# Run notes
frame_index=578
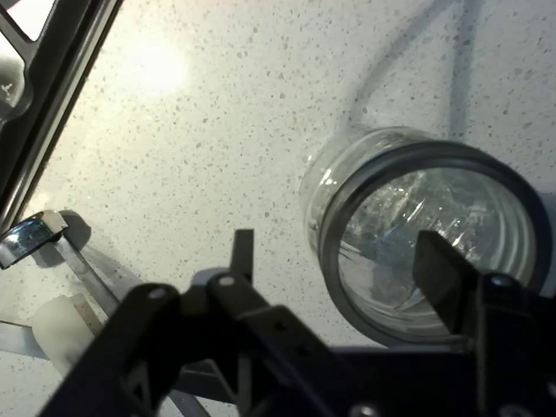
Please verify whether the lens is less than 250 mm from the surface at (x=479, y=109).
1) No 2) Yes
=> 1)
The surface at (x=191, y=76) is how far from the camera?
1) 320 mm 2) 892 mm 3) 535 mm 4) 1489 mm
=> 1)
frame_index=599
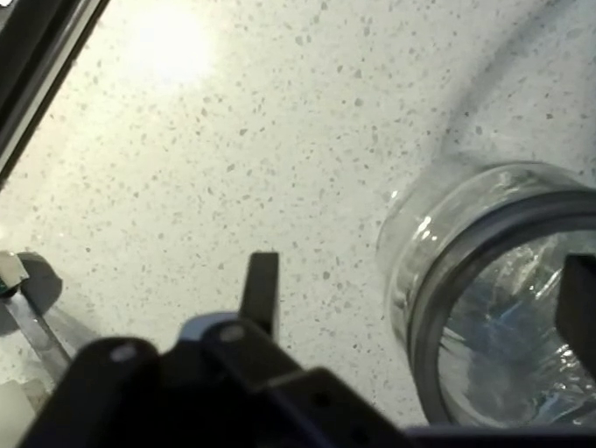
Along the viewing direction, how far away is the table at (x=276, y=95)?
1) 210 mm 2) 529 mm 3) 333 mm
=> 3)
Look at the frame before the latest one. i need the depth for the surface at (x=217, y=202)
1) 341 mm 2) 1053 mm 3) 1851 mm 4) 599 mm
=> 1)
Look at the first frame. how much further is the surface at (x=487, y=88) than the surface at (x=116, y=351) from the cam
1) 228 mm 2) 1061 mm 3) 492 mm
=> 1)
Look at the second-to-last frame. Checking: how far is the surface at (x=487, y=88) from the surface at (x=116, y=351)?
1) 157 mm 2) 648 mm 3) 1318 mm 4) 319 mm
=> 4)
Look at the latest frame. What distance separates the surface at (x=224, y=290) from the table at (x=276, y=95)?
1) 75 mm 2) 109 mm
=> 2)
